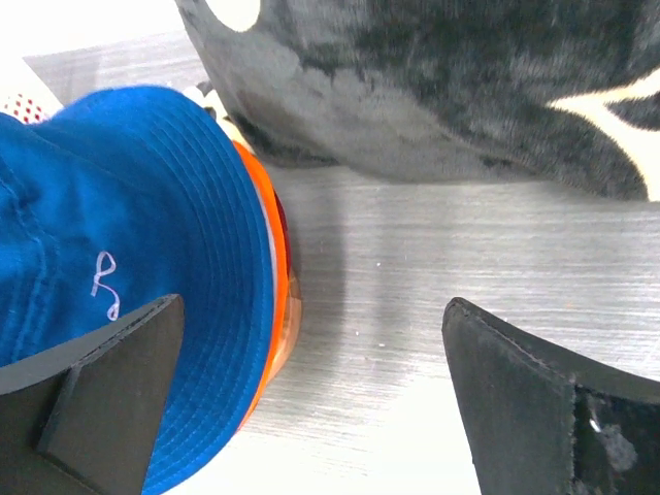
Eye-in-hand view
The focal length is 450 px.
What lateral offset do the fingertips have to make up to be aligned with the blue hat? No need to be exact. left by 9 cm
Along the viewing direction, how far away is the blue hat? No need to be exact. approx. 16 cm
